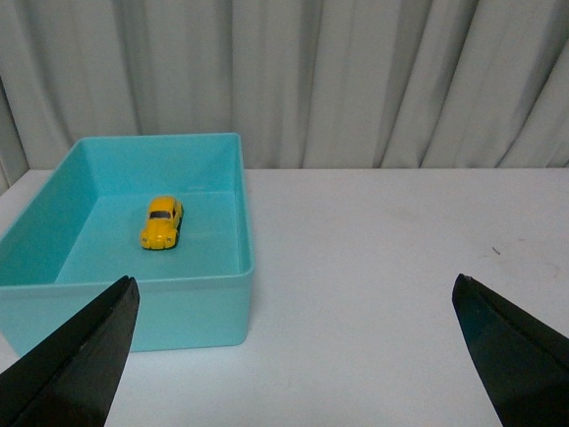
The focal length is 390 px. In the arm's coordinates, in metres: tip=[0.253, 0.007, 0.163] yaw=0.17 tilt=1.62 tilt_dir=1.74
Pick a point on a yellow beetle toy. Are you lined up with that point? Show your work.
Yellow beetle toy: at (161, 223)
Where the gripper would land if lowered straight down: below the picture
Offset right in the picture ≈ -0.121 m
Offset up in the picture ≈ 0.346 m
Picture right, in the arm's axes = (cos(yaw), sin(yaw)) = (cos(0.17), sin(0.17)) = (0.986, 0.169)
Picture up, in the arm's axes = (-sin(yaw), cos(yaw)) = (-0.169, 0.986)
Move = offset right * picture right + offset up * picture up = -0.121 * (0.986, 0.169) + 0.346 * (-0.169, 0.986) = (-0.178, 0.321) m
Target = tip + move = (0.253, 0.007) + (-0.178, 0.321) = (0.075, 0.328) m
Length of the move = sqrt((-0.178)^2 + 0.321^2) = 0.367 m
Lined up (within 0.02 m)? 0.367 >= 0.02, so no
